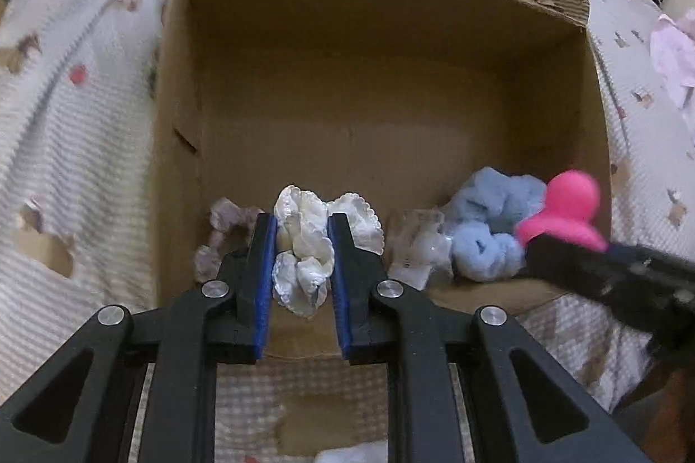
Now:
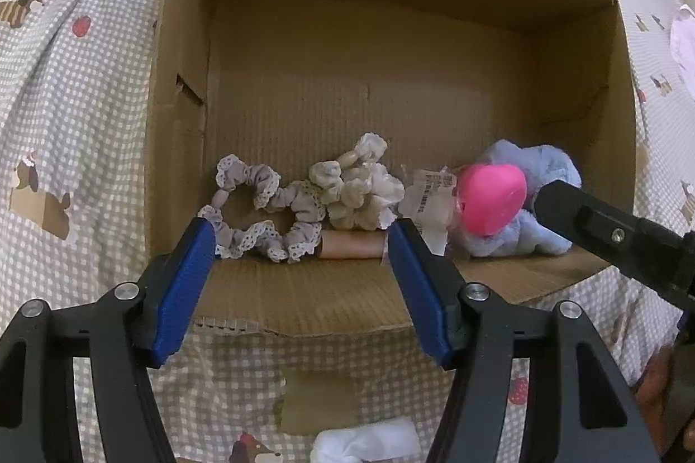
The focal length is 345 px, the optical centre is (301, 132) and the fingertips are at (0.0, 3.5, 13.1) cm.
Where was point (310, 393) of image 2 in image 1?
[309, 416]
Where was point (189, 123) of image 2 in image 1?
[185, 170]
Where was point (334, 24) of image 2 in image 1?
[318, 74]
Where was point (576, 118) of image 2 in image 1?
[552, 145]
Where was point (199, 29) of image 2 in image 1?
[191, 82]
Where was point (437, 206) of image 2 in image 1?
[425, 241]
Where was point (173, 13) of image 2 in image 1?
[169, 69]
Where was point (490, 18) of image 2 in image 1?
[465, 57]
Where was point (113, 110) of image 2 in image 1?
[112, 157]
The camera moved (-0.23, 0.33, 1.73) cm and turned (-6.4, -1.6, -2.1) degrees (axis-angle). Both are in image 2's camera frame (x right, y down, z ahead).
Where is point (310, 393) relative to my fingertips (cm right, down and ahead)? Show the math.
Match in image 1: (309, 416)
Lens distortion: too large to triangulate
Depth: about 15.7 cm
Right of the camera: about 0.5 cm
Down from the camera: about 15.0 cm
Offset = (right, down, depth) - fingertips = (0.5, 15.0, 15.7) - (0.0, 3.5, 13.1) = (0.5, 11.5, 2.6) cm
Between the fingers? no
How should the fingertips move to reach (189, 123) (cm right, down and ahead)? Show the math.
Match in image 1: (185, 170)
Lens distortion: small
Without the rotation = (185, 170) rotated by (6.4, 1.6, 2.1) degrees = (196, 127)
Disparity in x = 196 - 189 = 7 px, too small to triangulate
Depth: about 16.4 cm
Right of the camera: about -5.5 cm
Down from the camera: about -0.5 cm
Offset = (right, down, depth) - fingertips = (-5.5, -0.5, 16.4) - (0.0, 3.5, 13.1) = (-5.5, -4.0, 3.3) cm
Between the fingers? no
